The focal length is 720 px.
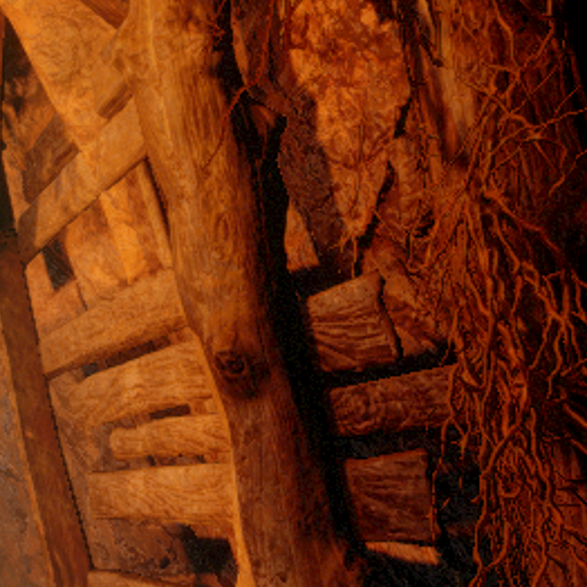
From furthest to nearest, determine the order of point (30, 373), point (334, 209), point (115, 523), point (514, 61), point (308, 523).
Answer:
point (115, 523), point (30, 373), point (334, 209), point (308, 523), point (514, 61)

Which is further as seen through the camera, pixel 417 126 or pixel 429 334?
pixel 429 334

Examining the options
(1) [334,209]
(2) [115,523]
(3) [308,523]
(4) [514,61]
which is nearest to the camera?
(4) [514,61]

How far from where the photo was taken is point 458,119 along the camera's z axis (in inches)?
47.0

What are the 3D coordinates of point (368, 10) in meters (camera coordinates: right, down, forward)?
(0.23, -0.83, 2.06)

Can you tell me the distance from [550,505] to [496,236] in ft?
1.32

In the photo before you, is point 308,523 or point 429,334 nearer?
point 308,523

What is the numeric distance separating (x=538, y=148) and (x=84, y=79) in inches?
102

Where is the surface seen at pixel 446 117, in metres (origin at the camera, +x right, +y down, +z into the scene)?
(0.27, -0.31, 1.22)

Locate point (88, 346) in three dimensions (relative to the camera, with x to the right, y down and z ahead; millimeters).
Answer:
(-993, 256, 3689)

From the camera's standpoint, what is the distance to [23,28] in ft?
10.6

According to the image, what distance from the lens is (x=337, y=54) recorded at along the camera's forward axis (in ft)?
7.29

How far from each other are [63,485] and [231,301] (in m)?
2.68

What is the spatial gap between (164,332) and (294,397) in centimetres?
114

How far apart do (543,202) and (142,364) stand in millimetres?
2381

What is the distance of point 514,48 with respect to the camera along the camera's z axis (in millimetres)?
1176

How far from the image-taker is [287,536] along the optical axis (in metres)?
2.00

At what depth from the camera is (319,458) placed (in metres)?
2.06

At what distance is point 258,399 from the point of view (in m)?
2.05

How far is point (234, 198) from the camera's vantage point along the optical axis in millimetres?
2092

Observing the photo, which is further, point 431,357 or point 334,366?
point 431,357

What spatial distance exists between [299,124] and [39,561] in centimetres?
451

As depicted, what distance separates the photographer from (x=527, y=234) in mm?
1057
